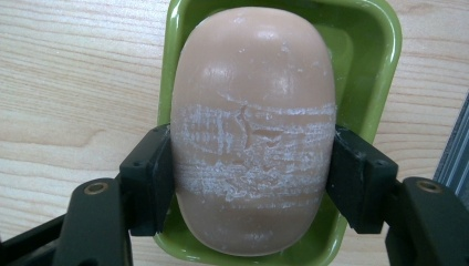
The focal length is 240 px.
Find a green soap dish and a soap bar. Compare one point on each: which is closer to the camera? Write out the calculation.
Green soap dish: pixel (357, 24), depth ≈ 9.5 cm
Soap bar: pixel (252, 110), depth ≈ 6.7 cm
Depths: 6.7 < 9.5
Closer: soap bar
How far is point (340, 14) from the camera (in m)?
0.097
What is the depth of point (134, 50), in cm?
12.7
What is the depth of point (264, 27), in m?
0.066
